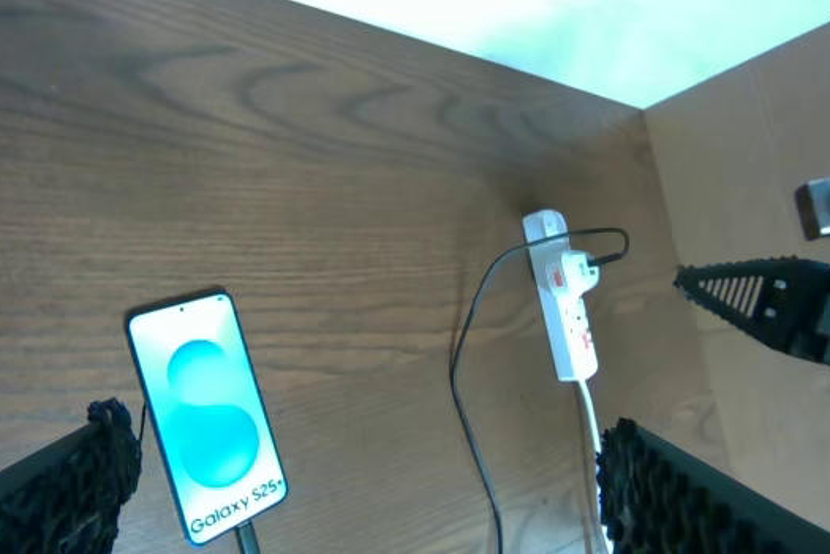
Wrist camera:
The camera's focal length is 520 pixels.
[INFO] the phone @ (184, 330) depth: 35.2 centimetres.
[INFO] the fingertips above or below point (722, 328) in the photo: Below.
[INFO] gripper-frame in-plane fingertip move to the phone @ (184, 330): Left 12.9 centimetres and down 12.0 centimetres.
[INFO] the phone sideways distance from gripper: Left 12.9 centimetres.
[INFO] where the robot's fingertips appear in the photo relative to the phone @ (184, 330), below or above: Below.
